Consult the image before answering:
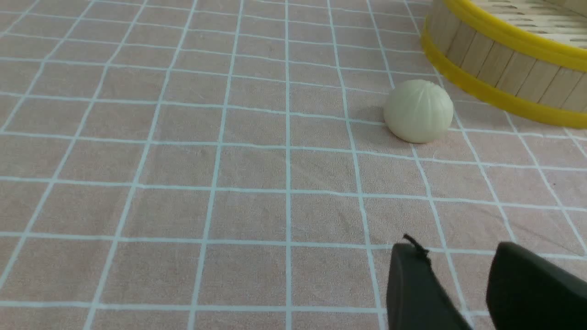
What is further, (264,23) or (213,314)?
(264,23)

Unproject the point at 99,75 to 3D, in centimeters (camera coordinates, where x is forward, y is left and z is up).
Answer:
(34.2, 16.2, 7.7)

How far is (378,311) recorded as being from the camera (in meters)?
0.23

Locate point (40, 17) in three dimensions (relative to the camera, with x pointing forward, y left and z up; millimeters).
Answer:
(396, 245, 146)

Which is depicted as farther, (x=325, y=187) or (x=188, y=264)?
(x=325, y=187)

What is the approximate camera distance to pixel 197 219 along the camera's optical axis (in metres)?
0.25

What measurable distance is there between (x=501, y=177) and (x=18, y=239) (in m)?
0.32

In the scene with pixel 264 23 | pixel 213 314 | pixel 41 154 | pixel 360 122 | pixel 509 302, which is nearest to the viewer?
pixel 509 302

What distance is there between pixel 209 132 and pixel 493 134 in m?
0.23

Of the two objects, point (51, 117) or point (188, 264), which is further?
point (51, 117)

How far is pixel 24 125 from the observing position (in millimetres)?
291

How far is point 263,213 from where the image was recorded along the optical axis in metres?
0.26

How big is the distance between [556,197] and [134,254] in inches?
11.64

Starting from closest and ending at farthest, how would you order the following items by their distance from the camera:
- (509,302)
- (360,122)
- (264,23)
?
(509,302)
(360,122)
(264,23)

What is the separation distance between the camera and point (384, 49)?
0.44 metres

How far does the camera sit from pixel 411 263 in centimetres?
10.2

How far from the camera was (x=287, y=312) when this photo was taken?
21.9cm

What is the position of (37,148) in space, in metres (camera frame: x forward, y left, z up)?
(0.278, 0.173, 0.014)

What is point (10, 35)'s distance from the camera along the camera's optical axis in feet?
1.21

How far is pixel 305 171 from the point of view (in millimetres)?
294

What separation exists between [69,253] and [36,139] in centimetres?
10.3

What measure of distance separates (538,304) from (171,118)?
0.904ft

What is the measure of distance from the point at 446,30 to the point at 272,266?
290mm
